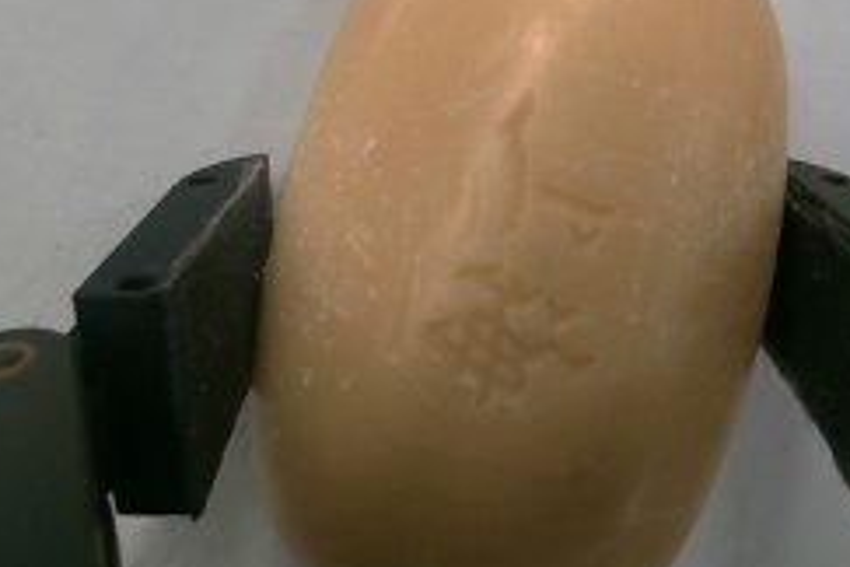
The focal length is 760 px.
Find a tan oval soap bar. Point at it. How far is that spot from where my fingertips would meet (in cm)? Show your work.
Where the fingertips would meet: at (495, 195), depth ~ 10.8 cm
Tan oval soap bar: at (529, 211), depth ~ 7.6 cm
Ahead = object depth - fingertip depth = 7.6 - 10.8 = -3.2 cm
Right of the fingertips ~ 0.2 cm
Down from the fingertips ~ 0.3 cm
Total distance = sqrt(ahead**2 + right**2 + down**2) = sqrt((-3.2)**2 + 0.2**2 + 0.3**2) = 3.2 cm
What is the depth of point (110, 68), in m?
0.109
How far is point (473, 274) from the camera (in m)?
0.076
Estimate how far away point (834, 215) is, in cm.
8.5
